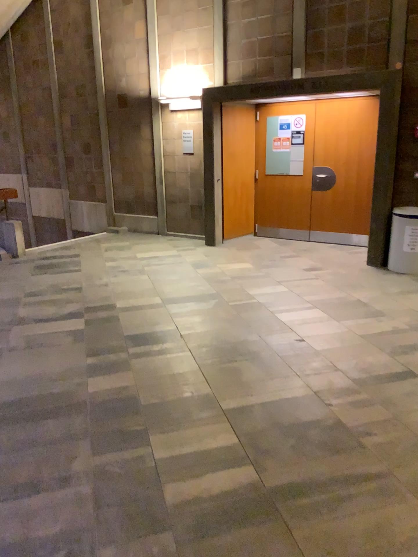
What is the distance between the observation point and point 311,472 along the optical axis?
2.18m

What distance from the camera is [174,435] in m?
2.46

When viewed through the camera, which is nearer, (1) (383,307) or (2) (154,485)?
(2) (154,485)

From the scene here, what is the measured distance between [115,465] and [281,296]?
9.15ft

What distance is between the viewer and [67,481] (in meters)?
2.14

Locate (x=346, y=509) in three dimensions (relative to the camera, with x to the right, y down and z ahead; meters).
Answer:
(0.58, 1.00, 1.95)

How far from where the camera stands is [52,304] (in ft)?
14.8

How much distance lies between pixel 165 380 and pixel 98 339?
91 centimetres

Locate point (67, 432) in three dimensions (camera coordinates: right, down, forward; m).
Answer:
(-0.76, 0.87, 2.50)

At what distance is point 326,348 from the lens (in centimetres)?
347

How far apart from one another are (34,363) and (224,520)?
1966 millimetres

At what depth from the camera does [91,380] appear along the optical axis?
3.04 meters

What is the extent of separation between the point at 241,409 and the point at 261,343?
3.03ft

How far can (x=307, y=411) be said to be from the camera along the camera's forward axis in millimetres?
2666

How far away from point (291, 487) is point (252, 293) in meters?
2.74

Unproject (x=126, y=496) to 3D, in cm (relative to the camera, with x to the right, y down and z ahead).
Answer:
(-36, 99, 205)

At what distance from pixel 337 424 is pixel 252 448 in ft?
1.71

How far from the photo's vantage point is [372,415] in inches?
103

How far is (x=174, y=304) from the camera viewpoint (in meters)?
4.40
